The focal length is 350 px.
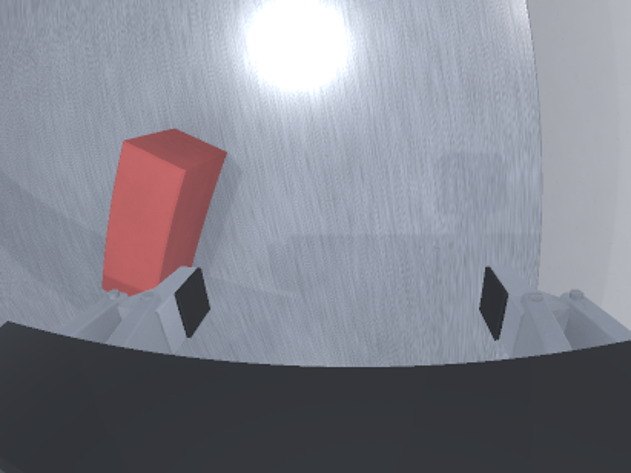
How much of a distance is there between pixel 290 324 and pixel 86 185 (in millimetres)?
197

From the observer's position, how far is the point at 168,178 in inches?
6.55

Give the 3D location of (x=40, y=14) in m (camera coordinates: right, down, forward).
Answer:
(-0.239, -0.179, 0.193)

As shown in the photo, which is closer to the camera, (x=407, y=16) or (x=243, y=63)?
(x=407, y=16)

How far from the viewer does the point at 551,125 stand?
57.7 centimetres

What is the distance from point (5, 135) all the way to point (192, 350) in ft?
0.895

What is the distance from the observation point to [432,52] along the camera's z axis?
0.178 metres

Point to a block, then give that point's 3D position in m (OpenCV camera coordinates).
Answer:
(158, 208), at (-0.082, -0.014, 0.173)

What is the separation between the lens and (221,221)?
236 millimetres

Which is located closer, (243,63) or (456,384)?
(456,384)

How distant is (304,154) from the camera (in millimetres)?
212

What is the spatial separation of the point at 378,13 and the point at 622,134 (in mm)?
445

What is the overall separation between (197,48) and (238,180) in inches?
3.57

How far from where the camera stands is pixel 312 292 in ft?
0.811

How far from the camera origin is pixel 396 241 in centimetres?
22.4

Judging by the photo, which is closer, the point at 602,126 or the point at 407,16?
the point at 407,16

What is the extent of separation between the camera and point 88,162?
0.770 ft

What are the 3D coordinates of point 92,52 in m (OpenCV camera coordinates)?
(-0.169, -0.131, 0.202)
